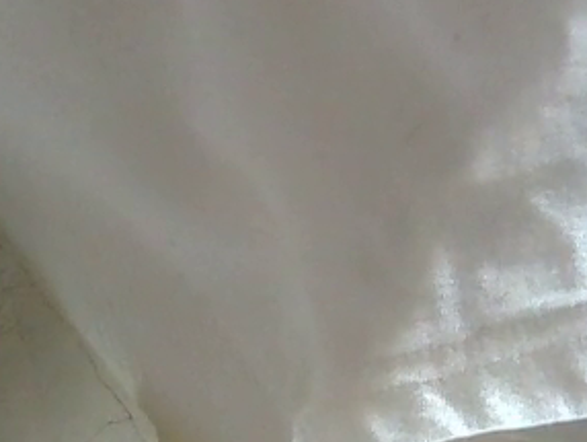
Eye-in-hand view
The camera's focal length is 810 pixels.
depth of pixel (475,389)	5.6 in
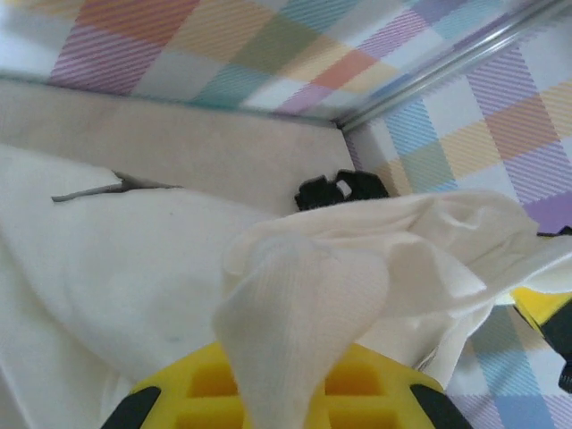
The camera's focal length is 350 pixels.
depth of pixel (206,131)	18.6 in
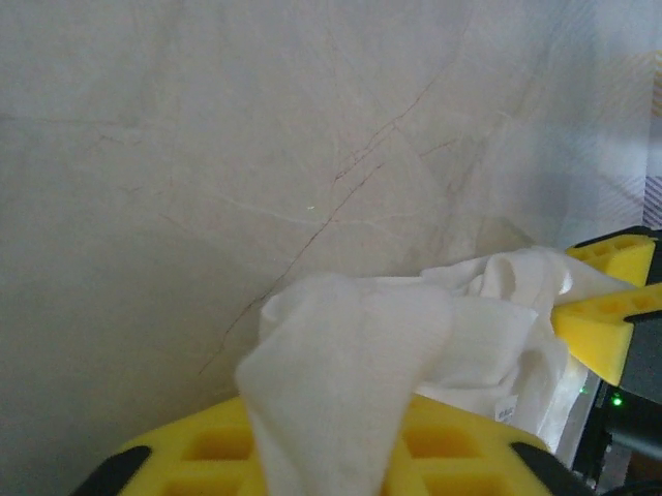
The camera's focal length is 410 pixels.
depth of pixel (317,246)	3.9 in
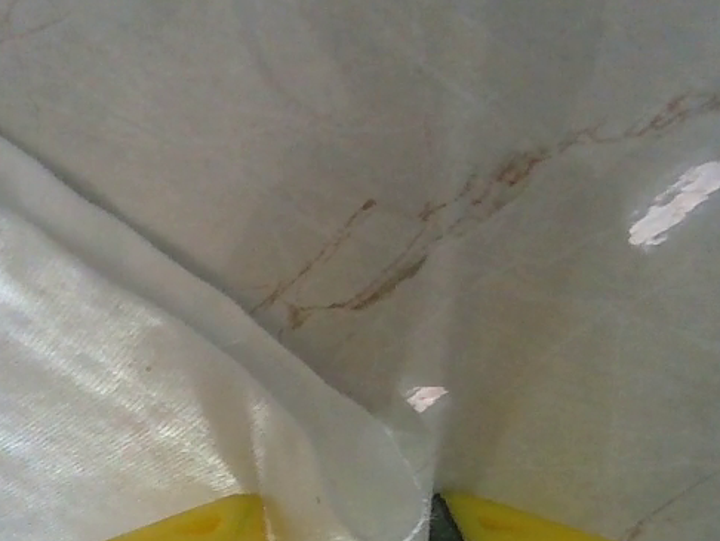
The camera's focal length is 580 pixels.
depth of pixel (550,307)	2.8 in
